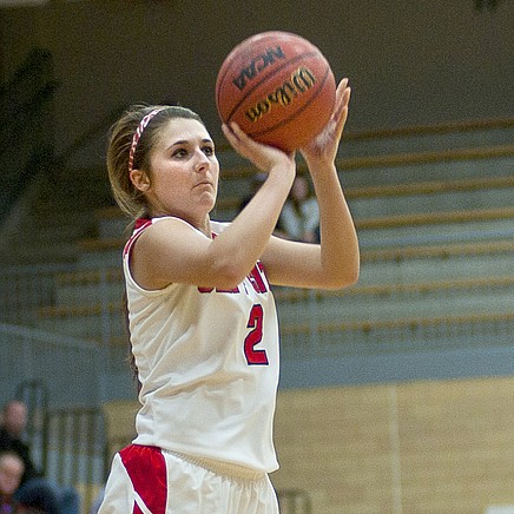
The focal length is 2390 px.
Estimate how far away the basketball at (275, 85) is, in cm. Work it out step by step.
Edge pixels: (288, 32), (288, 154)
True size ≈ 28.2 cm
Size in the image = 154 − 32 = 122 px
Depth = focal length × true size ÷ size in the image = 2390 × 28.2 ÷ 122 = 552.4 cm
